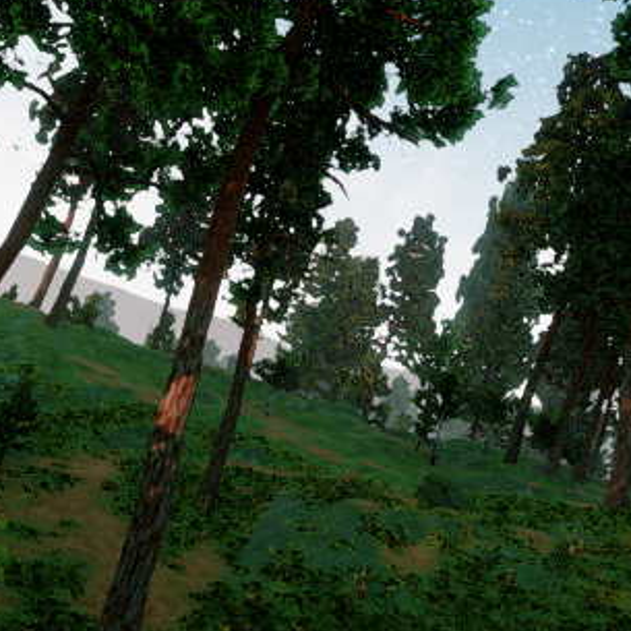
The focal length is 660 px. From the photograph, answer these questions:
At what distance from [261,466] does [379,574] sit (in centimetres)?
1603

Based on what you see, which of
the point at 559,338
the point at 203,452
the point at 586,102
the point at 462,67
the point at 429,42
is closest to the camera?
the point at 462,67

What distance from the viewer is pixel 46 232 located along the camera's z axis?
56.0ft

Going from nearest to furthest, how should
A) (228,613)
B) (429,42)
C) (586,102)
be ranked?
1. (429,42)
2. (228,613)
3. (586,102)

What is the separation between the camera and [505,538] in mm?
25644

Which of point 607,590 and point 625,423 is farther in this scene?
point 625,423

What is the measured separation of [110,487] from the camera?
26.9 meters

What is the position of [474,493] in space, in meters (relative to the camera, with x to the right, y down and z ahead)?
(8.66, 9.64, 37.84)

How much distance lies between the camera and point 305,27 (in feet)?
54.9

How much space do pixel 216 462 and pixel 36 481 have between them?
22.4 feet

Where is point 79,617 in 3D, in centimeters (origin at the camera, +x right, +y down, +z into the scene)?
(-566, 711, 1608)

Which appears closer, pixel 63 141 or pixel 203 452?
pixel 63 141

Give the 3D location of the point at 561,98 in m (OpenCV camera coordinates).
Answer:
(20.63, -18.52, 55.67)

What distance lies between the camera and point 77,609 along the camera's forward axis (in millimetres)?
16664

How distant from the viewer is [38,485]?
79.9 ft

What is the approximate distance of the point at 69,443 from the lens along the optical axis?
101 feet

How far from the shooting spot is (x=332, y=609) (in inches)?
741

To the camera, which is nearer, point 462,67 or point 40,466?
point 462,67

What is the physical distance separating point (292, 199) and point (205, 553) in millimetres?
44232

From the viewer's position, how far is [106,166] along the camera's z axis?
17.9 m

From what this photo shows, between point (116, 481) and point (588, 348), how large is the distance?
3412 centimetres

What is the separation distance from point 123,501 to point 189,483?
418cm

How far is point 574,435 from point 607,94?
2773cm
